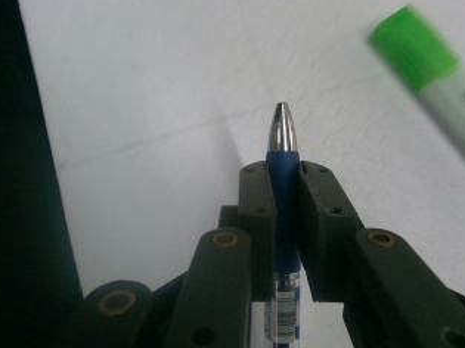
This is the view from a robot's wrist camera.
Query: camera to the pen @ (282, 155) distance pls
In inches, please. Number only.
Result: 4.1
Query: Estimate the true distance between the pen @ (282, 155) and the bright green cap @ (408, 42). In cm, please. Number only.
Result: 10.4
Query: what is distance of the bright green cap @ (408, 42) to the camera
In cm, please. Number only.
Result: 15.7
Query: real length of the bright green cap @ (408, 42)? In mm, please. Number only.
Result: 39
